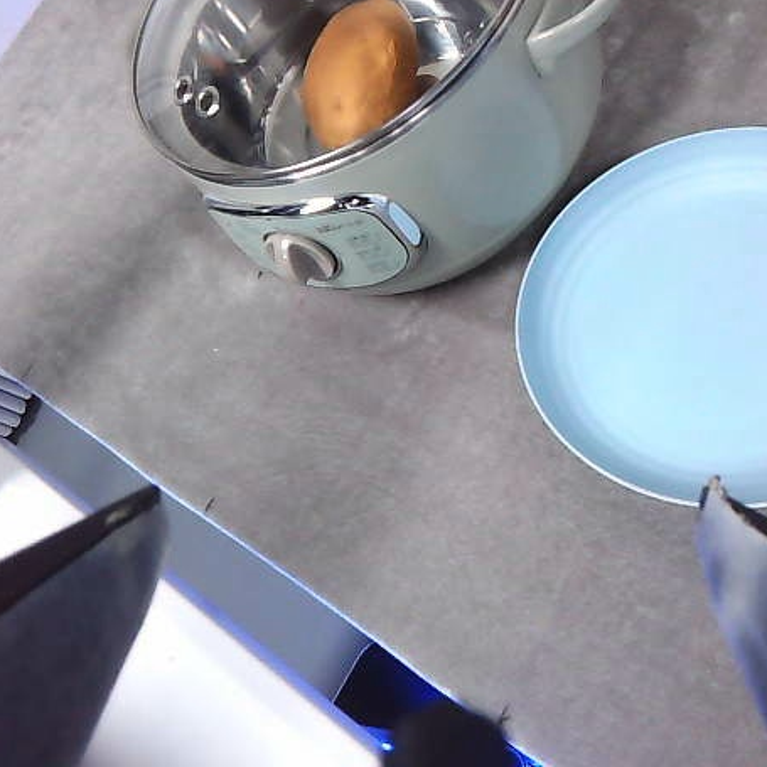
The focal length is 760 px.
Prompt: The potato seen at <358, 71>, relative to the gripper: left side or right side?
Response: left

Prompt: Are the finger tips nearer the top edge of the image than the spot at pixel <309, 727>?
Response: yes

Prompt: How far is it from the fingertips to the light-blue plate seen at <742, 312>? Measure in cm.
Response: 29.4

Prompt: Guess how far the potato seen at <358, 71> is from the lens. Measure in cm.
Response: 41.3

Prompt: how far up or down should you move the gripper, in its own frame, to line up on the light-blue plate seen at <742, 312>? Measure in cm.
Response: 4.3 down

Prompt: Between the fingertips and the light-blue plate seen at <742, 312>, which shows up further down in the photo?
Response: the fingertips

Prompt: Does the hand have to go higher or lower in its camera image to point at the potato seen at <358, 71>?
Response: up

